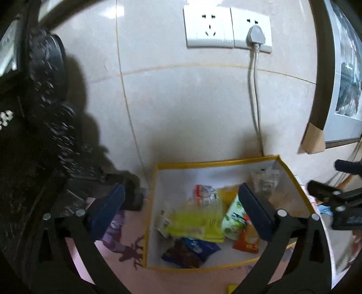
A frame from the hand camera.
The spot at (173, 84) and the lime-green packet at (194, 222): distance? -> 276 mm
More than 200 mm between the camera and the spot at (186, 182)? True or false? -> true
Which lies at the greater depth: the lime-green packet at (194, 222) or the spot at (165, 55)? -> the lime-green packet at (194, 222)
Give me the range from the camera to the spot at (73, 94). -> 244 mm
depth from camera for the spot at (77, 118) -> 194 mm
does the spot at (220, 80) sit further than 500 mm away from the lens
True or false? -> false
Say the depth of the spot at (173, 84). -> 243 mm
